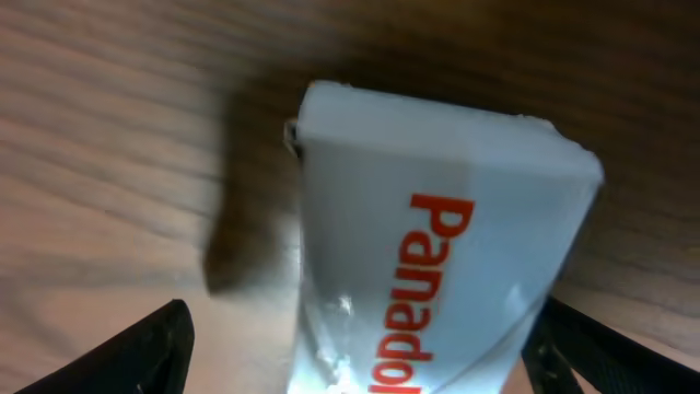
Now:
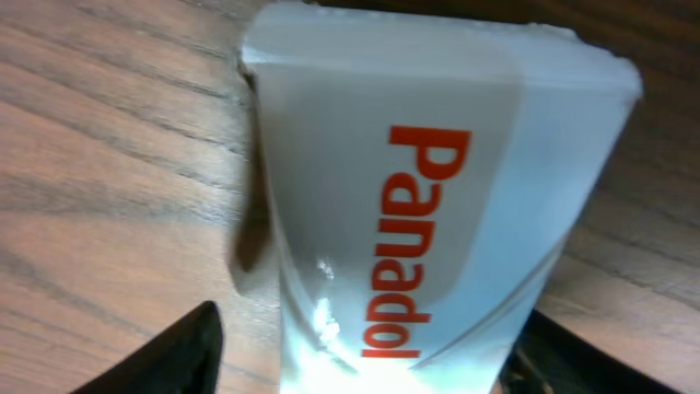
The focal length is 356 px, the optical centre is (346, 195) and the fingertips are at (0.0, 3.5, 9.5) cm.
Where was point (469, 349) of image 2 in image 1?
[466, 386]
